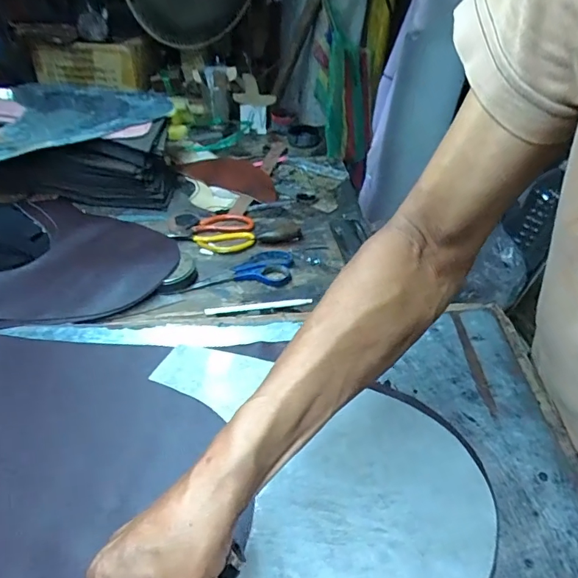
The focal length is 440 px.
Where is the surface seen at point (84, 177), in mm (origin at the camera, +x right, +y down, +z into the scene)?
(-361, -196, 772)

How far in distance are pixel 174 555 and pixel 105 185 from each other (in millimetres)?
687

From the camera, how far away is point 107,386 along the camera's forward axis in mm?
473

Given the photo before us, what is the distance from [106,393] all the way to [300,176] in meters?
0.62

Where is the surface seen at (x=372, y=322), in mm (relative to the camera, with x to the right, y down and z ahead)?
(60, 24, 312)

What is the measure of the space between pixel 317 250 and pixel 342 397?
40.4 cm

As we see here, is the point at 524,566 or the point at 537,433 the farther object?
the point at 537,433

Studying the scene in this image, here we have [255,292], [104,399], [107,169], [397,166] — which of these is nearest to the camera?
[104,399]

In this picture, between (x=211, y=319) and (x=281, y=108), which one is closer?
(x=211, y=319)

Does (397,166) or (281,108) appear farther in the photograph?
(397,166)

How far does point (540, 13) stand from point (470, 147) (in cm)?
7.2

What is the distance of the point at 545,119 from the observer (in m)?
0.24

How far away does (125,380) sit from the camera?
1.571 feet

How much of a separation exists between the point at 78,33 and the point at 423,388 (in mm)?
1040

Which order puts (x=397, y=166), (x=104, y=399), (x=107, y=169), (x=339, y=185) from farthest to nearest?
(x=397, y=166) > (x=339, y=185) > (x=107, y=169) > (x=104, y=399)

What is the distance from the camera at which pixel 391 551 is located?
35.1cm

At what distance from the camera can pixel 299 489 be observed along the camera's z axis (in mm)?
386

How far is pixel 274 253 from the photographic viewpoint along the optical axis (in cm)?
67.4

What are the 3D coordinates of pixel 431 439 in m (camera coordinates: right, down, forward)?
(0.136, 0.143, 0.414)

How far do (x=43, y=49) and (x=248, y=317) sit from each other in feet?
2.75

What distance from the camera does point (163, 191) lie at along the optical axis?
31.58 inches

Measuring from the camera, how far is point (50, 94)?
0.85 m

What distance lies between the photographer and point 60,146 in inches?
27.74
